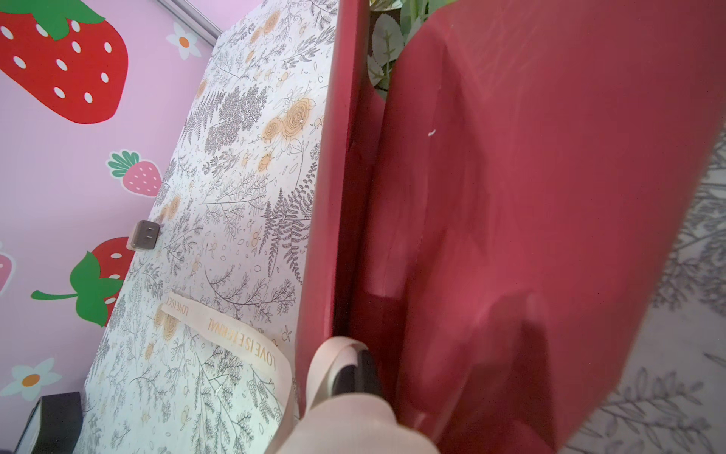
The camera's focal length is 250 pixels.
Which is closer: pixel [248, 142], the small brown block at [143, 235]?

pixel [248, 142]

